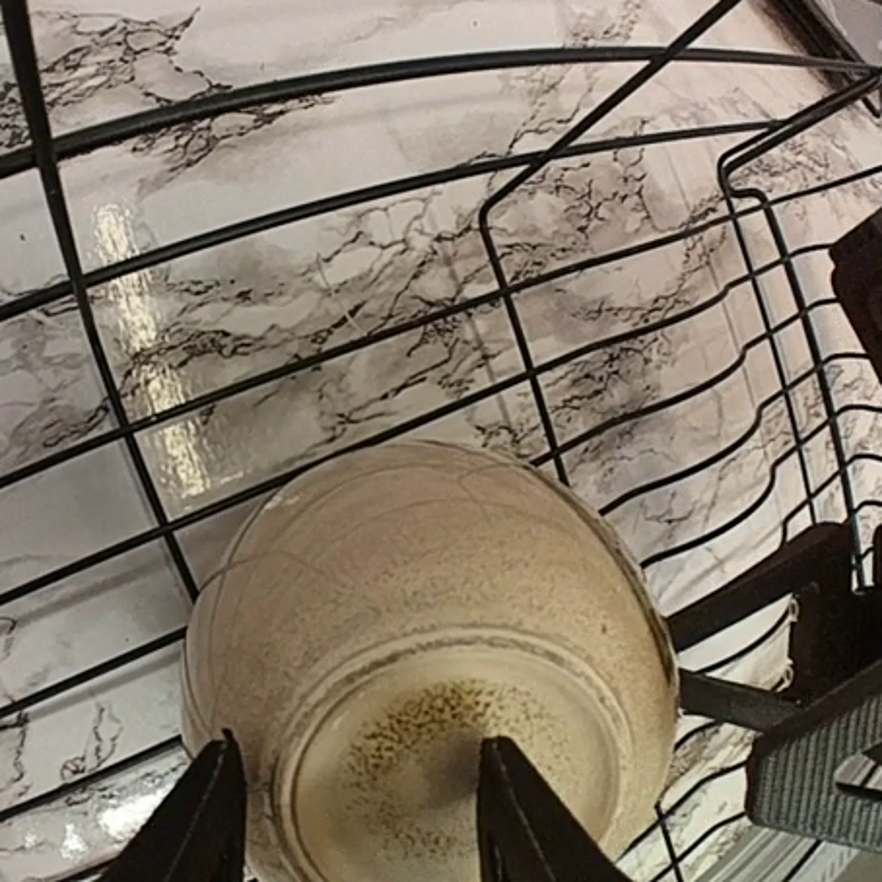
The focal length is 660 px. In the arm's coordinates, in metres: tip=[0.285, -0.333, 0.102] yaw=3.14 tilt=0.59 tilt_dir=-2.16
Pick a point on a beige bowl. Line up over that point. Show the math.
Beige bowl: pixel (426, 599)
Going straight down, the gripper lands at: (360, 769)
Offset right in the image ≈ 0.010 m
Offset up in the image ≈ 0.027 m
Image right, in the arm's axes = (cos(yaw), sin(yaw)) = (cos(3.14), sin(3.14)) = (-1.000, 0.002)
Image up, in the arm's axes = (-sin(yaw), cos(yaw)) = (-0.002, -1.000)
Move = offset right * image right + offset up * image up = 0.010 * (-1.000, 0.002) + 0.027 * (-0.002, -1.000) = (-0.010, -0.027) m
Goal = tip + move = (0.285, -0.333) + (-0.010, -0.027) = (0.275, -0.360) m
Distance to move = sqrt((-0.010)^2 + (-0.027)^2) = 0.029 m
Lined up before the move (within 0.02 m)? 0.029 >= 0.02, so no
